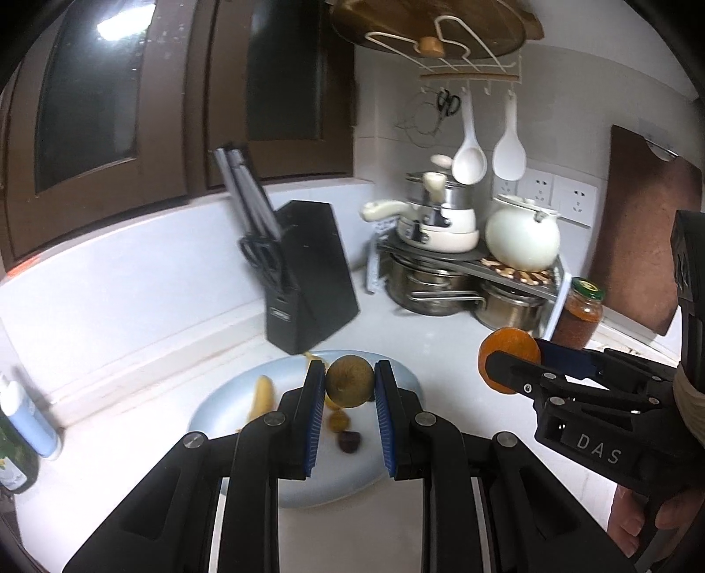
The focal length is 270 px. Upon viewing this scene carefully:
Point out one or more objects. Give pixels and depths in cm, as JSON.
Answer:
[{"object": "small round brown-green kiwi", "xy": [349, 380], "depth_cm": 11.1}, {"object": "pale blue oval plate", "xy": [220, 408], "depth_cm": 31.0}]

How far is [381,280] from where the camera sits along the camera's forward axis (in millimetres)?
631

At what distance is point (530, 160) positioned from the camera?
1.457ft

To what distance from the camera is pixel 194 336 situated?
38.9 centimetres

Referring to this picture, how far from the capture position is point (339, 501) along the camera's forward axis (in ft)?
0.737

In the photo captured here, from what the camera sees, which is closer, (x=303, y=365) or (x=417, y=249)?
(x=303, y=365)

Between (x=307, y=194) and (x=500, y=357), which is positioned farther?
(x=307, y=194)

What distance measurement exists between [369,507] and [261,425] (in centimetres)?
23.2

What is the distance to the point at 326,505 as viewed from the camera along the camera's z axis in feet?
0.720

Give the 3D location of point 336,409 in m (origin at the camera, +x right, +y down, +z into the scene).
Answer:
(-0.017, 0.141, 0.330)

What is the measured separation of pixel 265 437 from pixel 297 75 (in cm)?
60.9

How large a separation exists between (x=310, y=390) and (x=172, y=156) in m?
0.386

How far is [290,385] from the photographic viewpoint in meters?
0.369

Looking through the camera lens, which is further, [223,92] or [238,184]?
[223,92]

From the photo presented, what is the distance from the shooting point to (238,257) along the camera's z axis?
0.414m

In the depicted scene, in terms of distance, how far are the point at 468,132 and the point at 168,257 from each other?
0.575 metres

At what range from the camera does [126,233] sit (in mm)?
265

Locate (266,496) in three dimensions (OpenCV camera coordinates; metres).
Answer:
(-0.019, 0.046, 0.049)
